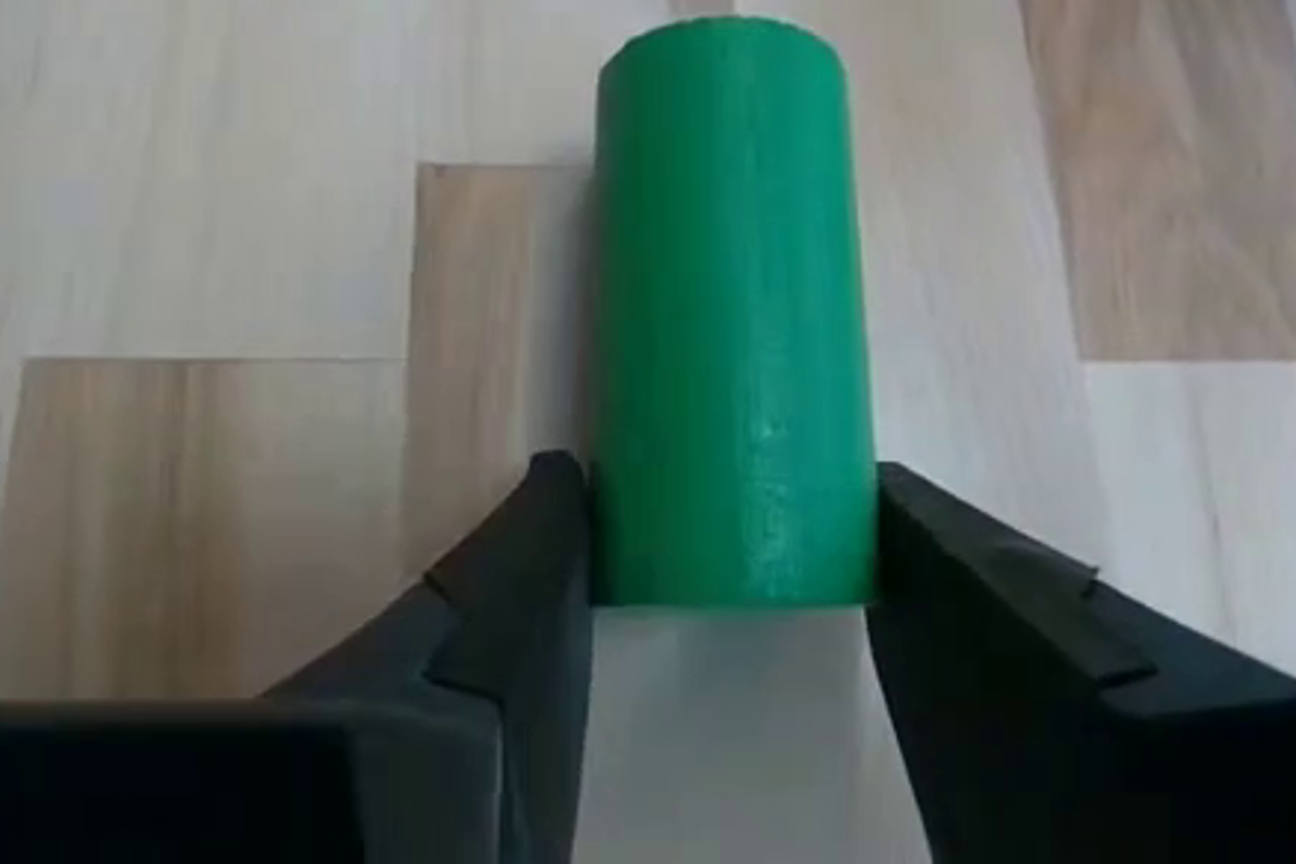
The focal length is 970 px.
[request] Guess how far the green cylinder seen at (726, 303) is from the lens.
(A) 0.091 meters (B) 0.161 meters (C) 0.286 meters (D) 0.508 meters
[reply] A
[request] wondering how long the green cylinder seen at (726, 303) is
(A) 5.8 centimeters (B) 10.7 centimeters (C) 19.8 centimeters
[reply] A
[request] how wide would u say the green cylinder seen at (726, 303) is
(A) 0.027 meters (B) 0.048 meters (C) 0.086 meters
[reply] A
